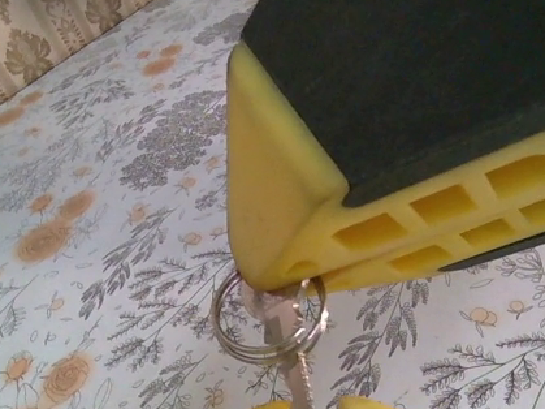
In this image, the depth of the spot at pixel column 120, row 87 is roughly 23.5 in.
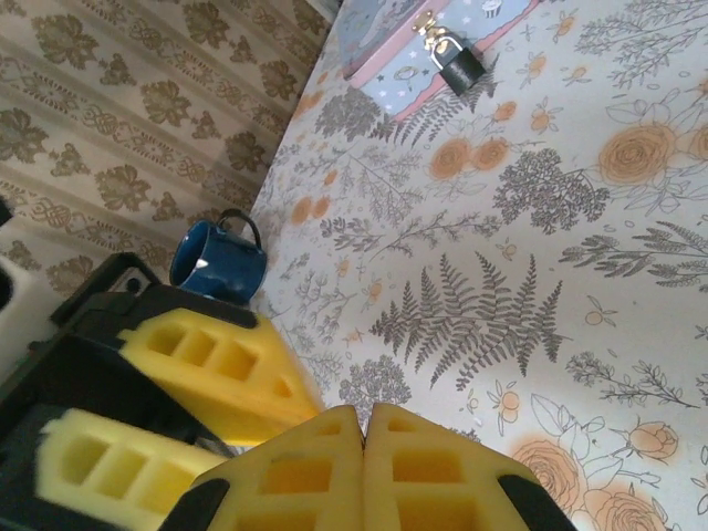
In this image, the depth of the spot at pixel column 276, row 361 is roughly 4.7 in.
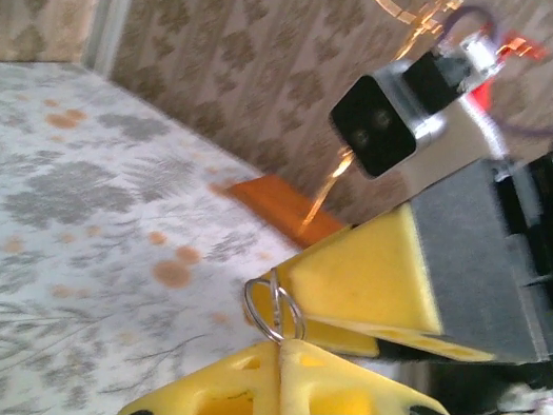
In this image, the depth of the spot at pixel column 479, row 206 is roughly 4.6 in.
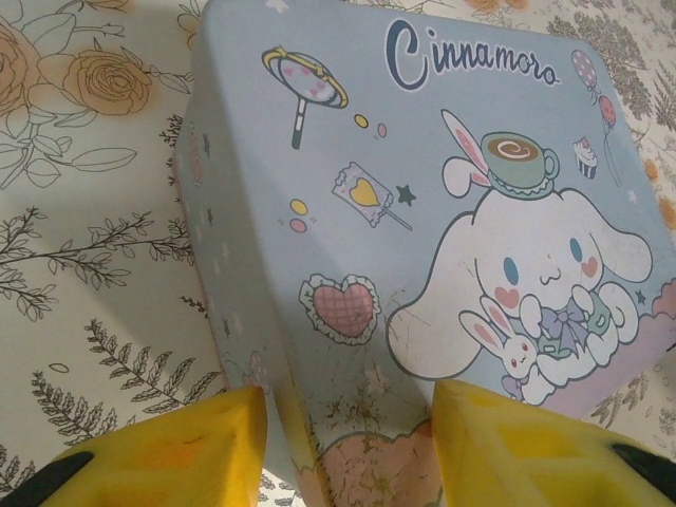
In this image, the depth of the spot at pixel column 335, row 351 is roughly 3.4 in.
